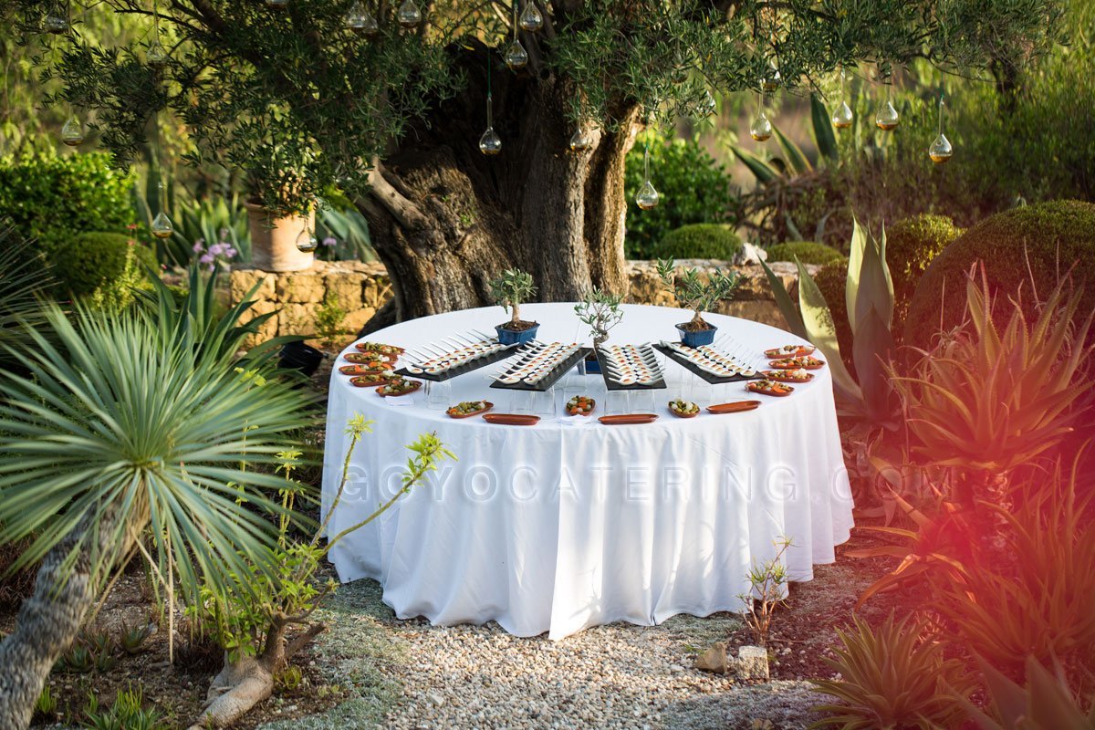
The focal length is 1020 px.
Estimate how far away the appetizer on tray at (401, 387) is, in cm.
423.8
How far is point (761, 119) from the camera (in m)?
4.602
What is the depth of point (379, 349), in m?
4.871
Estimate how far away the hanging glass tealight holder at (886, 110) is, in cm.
464.8
